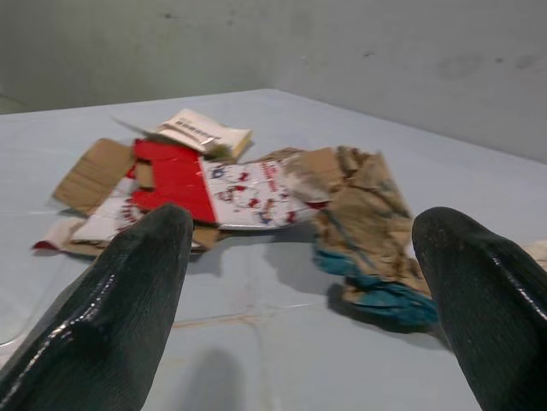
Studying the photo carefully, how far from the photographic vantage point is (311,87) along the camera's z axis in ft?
2.807

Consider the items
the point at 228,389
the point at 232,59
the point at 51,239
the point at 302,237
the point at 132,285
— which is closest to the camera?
the point at 132,285

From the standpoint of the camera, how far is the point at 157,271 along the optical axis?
0.075 m

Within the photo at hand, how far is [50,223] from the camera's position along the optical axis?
0.773 ft

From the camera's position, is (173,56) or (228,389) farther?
(173,56)

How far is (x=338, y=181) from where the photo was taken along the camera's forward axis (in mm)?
244

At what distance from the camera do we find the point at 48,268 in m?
0.200

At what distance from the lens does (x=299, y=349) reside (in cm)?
18.1

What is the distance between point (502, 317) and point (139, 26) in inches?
46.04

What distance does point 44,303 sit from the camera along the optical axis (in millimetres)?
179

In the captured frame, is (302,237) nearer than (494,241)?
No

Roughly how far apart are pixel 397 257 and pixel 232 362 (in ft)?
0.387

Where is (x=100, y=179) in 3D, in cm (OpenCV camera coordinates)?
(-13.1, -1.7, 26.3)

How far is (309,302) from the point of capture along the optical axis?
213 mm

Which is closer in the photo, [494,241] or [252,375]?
[494,241]

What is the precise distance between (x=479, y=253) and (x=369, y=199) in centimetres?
14.8

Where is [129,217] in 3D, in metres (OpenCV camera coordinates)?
(-0.100, 0.011, 0.244)

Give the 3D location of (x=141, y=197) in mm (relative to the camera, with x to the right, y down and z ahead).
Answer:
(-88, -3, 233)

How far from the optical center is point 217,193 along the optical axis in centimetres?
27.5

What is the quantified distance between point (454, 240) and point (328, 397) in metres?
0.115

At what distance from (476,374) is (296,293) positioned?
148 millimetres

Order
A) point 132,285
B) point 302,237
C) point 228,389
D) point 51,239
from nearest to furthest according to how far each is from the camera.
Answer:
1. point 132,285
2. point 228,389
3. point 51,239
4. point 302,237

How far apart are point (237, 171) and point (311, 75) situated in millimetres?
628
